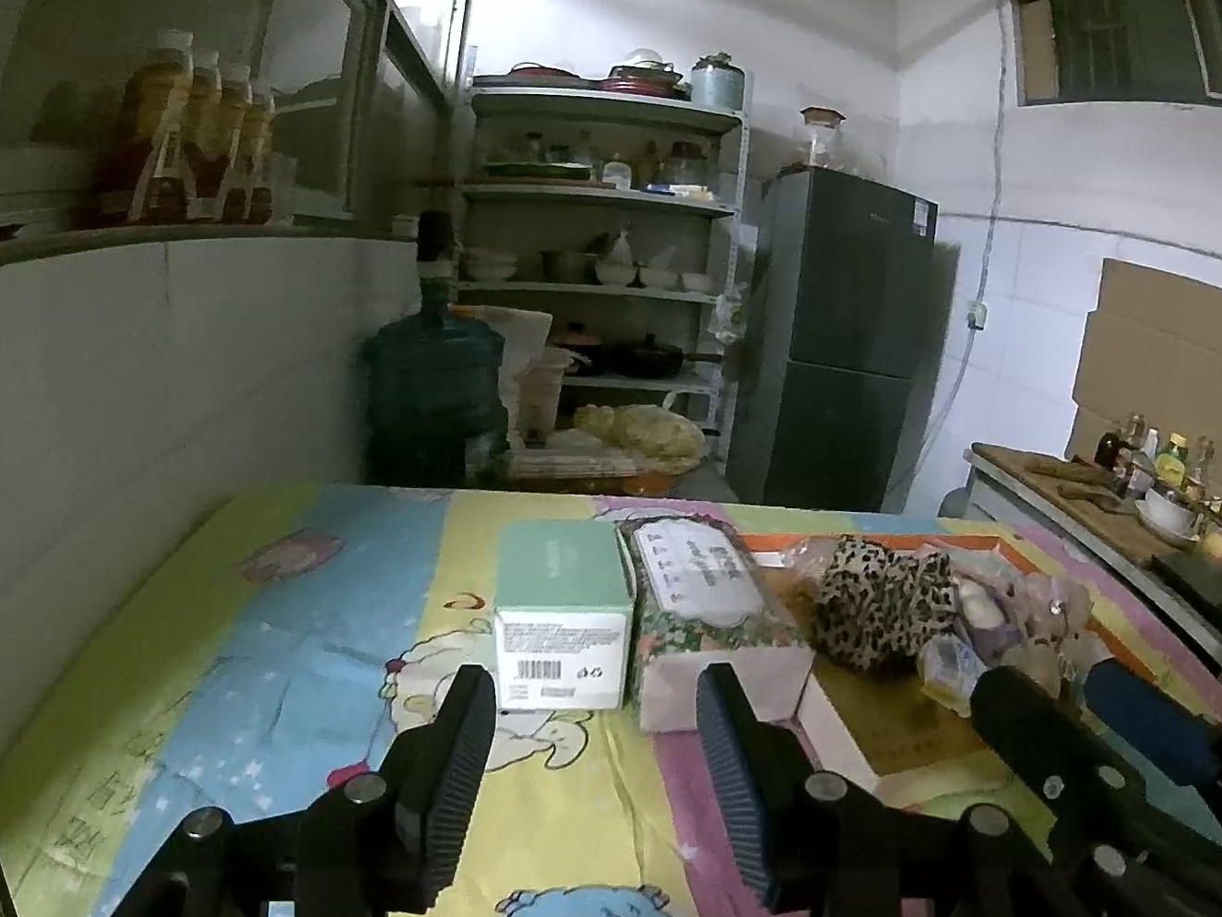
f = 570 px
**Test: the mint-green box width greater than 100 millimetres? (yes/no)**
no

**Work out how long the mint-green box is. (in mm) No need to be exact. Just the number.**
103

**Identify the one closer to the camera: the leopard-print plush or the mint-green box.**
mint-green box

**Give the depth of the fridge relative to the camera. (in mm) No need to be exact. Just the number.**
1734

